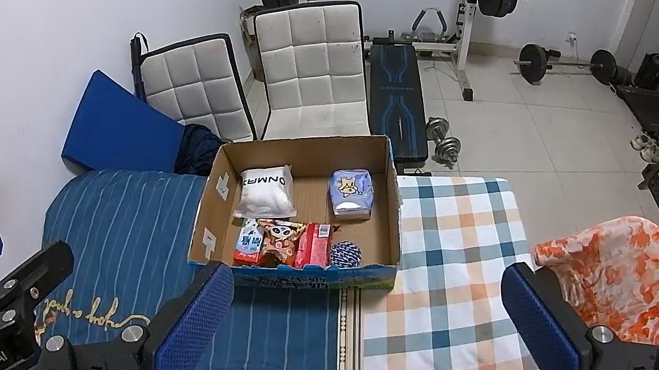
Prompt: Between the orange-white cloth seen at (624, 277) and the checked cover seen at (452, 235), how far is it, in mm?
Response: About 400 mm.

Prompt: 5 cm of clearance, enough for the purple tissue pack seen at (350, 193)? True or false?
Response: False.

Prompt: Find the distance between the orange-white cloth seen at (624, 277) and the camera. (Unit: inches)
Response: About 19.0 in.

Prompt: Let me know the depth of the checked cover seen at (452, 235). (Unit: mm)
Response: About 593 mm.

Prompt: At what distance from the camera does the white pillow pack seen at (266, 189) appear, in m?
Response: About 0.593 m.

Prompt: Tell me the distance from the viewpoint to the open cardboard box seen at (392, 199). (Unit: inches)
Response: About 22.0 in.

